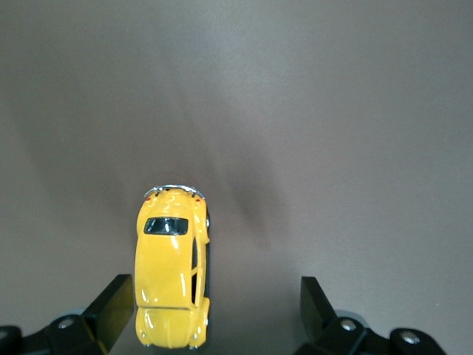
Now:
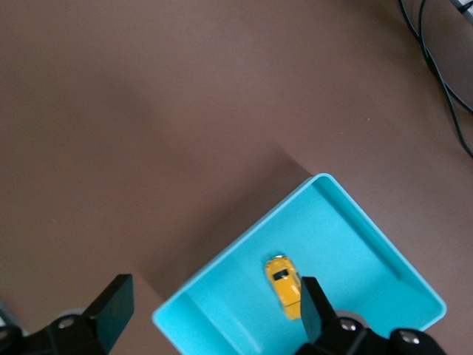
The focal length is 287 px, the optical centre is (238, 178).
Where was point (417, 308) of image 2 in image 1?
out of view
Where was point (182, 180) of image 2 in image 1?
[60, 266]
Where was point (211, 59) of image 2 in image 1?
[227, 32]
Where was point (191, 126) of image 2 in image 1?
[125, 156]
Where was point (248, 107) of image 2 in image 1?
[266, 171]
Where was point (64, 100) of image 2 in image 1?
out of view
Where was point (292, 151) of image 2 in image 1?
hidden
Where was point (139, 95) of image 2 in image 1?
[36, 40]
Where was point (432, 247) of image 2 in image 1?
out of view
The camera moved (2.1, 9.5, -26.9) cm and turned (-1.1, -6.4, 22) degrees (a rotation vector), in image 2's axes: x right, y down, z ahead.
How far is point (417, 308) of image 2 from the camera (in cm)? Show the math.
In image 1: out of view, so can't triangulate
Depth by eye ~ 39.2 cm
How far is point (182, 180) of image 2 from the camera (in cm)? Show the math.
In image 1: (60, 266)
Lens distortion: small
With the camera's turn undone = (60, 266) rotated by (1.1, 6.4, -22) degrees = (143, 306)
Parallax in y = 306 - 180 = 126 px
Pixels from centre = 306 - 178 = 128 px
Depth = (focal length * move down - pixels from centre * move ahead) / parallax = (287 * 9.5 - 128 * (-26.9)) / 126 = (2726.5 - (-3443.2)) / 126 = 6169.7 / 126 = 49.0 cm
